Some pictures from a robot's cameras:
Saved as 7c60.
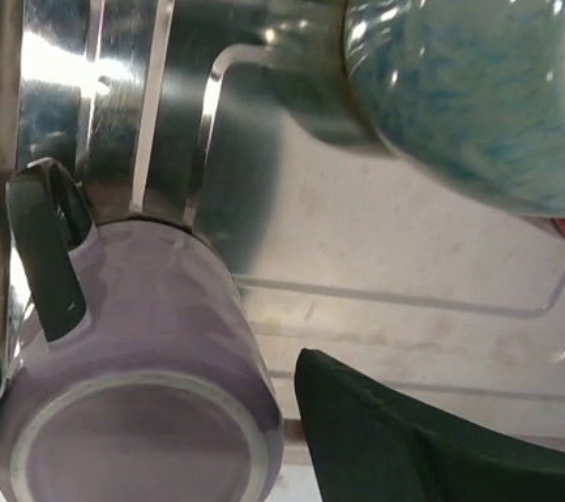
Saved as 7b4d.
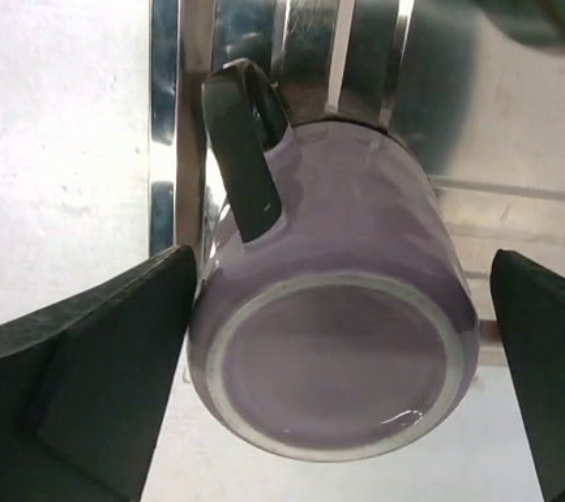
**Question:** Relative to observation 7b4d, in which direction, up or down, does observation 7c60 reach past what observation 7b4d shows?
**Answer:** up

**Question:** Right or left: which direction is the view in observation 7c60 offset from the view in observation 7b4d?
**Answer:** right

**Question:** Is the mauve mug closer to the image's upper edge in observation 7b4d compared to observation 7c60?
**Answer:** yes

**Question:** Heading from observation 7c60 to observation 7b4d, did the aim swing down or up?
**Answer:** down

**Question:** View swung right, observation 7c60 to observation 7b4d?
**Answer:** no

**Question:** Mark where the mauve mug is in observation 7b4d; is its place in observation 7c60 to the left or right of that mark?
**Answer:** left

